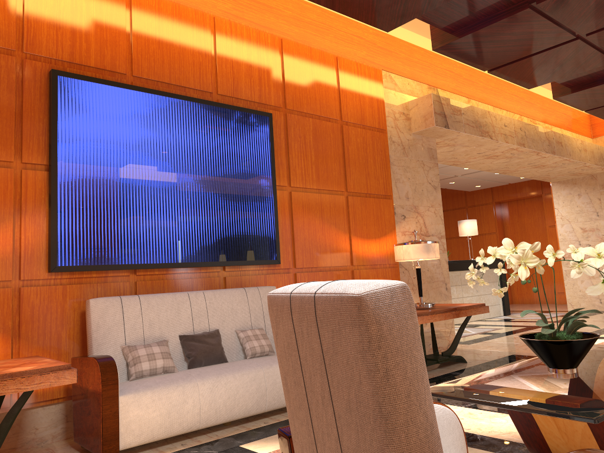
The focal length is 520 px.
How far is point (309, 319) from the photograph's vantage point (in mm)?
1137

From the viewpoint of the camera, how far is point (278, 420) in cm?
370

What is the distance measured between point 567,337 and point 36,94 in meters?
3.63

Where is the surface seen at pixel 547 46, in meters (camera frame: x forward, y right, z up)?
(5.60, 2.62, 1.71)

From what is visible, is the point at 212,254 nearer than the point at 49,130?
No

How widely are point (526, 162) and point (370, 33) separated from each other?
4249 mm

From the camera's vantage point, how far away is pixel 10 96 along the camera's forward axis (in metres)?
3.60

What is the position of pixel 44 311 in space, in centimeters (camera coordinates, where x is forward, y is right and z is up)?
(354, -174, -72)

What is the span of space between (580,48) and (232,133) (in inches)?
155

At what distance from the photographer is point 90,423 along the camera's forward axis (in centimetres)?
310

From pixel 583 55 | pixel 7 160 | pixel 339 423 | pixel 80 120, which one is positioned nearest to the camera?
pixel 339 423

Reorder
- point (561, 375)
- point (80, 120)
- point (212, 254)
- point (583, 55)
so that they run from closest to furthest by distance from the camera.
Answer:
point (561, 375) → point (80, 120) → point (212, 254) → point (583, 55)

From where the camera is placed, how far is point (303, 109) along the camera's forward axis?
5417 millimetres

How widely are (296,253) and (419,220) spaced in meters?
2.11

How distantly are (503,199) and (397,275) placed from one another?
8.71 meters

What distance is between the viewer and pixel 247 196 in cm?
472

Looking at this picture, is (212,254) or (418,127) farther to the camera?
(418,127)

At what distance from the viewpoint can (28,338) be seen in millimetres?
3449

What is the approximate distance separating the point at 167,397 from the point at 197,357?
1.60 ft

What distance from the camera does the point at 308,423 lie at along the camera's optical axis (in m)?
1.23

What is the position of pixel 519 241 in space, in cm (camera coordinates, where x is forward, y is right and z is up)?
(1361, 566, -94)

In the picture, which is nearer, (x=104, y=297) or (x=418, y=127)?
(x=104, y=297)

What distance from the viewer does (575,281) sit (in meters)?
10.9
